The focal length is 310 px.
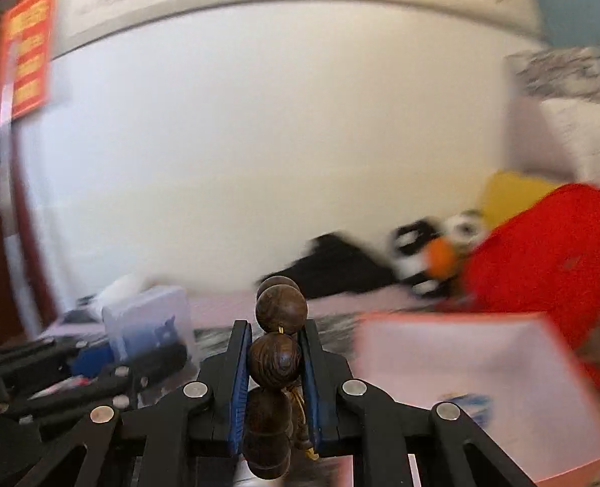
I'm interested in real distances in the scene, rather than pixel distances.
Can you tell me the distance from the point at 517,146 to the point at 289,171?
2.647 feet

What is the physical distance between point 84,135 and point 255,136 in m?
0.553

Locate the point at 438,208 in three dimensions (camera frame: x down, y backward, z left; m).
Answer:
(-0.116, -0.936, -0.453)

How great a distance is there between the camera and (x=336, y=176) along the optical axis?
881 millimetres

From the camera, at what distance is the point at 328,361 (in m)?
0.093

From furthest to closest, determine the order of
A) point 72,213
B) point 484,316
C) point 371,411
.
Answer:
point 72,213 → point 484,316 → point 371,411

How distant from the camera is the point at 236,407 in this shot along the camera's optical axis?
73 mm

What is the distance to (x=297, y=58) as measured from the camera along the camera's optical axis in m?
0.762

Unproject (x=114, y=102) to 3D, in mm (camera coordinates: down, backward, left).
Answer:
(-434, -743, 551)

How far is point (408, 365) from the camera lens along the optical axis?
18.43 inches

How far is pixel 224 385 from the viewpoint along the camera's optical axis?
0.079 m

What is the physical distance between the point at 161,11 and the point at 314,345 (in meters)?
1.009

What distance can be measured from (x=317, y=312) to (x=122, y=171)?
704 millimetres

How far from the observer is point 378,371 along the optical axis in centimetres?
46.4

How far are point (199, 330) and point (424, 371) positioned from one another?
19.75 inches

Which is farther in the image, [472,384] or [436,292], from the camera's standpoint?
[436,292]

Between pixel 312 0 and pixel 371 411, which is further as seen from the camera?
pixel 312 0

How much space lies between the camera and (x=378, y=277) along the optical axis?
0.873 m

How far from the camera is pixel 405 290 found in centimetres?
84.4

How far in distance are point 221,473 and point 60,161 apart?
1013 mm

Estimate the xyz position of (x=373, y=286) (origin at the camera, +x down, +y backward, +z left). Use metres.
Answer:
(0.119, -0.853, -0.208)

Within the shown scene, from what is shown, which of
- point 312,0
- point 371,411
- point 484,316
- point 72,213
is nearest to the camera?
point 371,411

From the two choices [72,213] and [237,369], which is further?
[72,213]
